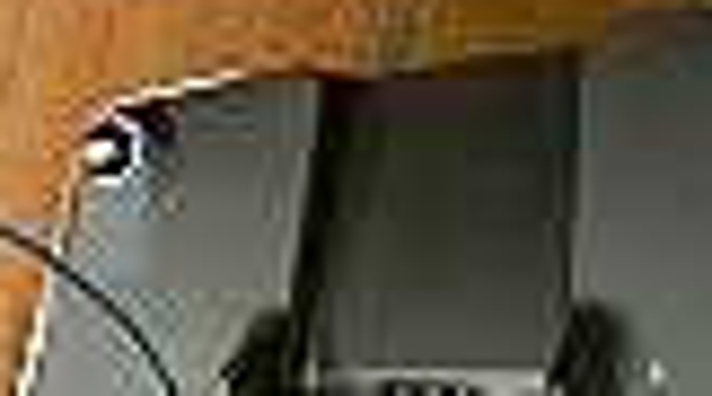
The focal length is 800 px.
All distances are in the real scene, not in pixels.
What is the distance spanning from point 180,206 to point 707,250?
37.1 cm

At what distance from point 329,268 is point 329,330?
4.2cm

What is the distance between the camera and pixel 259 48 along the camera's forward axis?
38.54 inches

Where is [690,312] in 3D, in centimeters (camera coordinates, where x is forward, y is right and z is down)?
(38.5, 17.2, 5.8)

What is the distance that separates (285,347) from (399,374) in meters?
0.075

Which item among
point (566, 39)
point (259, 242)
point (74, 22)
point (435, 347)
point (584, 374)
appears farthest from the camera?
point (74, 22)

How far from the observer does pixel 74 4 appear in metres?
1.174

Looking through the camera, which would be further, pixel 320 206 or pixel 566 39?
pixel 566 39

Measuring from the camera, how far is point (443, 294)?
1.618 ft

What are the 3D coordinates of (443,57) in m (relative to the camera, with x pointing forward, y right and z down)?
(0.844, 0.094, -0.146)

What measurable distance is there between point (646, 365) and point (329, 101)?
0.294 meters

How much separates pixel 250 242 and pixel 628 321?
0.266 meters

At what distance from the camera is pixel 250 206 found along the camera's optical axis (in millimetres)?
567

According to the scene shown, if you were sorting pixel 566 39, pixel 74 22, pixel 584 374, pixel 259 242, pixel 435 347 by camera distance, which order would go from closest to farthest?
1. pixel 584 374
2. pixel 435 347
3. pixel 259 242
4. pixel 566 39
5. pixel 74 22

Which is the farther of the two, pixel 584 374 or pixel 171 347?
pixel 171 347

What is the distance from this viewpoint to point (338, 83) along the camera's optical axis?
587mm

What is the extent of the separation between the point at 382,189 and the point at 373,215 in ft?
0.067

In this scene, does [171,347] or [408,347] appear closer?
[408,347]

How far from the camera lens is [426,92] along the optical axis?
578mm

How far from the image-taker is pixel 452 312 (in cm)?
48.5

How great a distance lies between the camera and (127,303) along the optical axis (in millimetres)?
597

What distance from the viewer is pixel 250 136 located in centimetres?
59.2

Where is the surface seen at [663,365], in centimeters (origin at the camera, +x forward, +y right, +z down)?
(38.2, 15.7, 8.5)
